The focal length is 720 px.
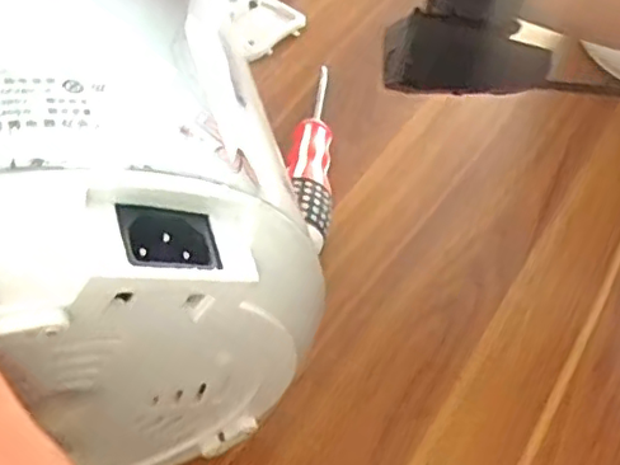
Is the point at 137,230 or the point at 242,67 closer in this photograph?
the point at 137,230

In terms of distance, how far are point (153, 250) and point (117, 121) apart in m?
0.04

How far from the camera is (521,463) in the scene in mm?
355

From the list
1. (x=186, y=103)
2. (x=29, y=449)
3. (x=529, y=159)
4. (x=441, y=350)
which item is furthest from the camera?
(x=529, y=159)

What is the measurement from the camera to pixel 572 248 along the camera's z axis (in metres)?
0.43

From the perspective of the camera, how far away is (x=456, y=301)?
1.334 feet

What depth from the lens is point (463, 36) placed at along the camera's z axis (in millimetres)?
304

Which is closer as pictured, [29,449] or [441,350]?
[29,449]

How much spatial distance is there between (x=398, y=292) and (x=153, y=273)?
0.24 meters

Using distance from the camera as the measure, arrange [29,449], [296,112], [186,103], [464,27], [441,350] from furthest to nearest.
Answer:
[296,112]
[441,350]
[464,27]
[186,103]
[29,449]

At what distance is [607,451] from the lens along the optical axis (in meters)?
0.36

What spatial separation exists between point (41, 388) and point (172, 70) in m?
0.11

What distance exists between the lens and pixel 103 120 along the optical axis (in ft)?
0.69

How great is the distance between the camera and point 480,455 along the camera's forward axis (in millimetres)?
357

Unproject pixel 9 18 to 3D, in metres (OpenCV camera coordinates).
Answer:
(-0.093, -0.066, 0.224)

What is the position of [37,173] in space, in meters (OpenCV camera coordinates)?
(-0.072, -0.016, 0.191)

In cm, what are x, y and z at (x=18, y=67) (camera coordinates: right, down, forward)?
(-8.4, -4.7, 20.9)

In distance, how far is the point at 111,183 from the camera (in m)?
0.20

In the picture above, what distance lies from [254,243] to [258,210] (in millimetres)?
12

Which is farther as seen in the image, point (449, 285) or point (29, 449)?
point (449, 285)

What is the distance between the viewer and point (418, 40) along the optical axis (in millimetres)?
294

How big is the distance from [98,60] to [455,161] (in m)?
0.29

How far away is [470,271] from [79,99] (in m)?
0.28
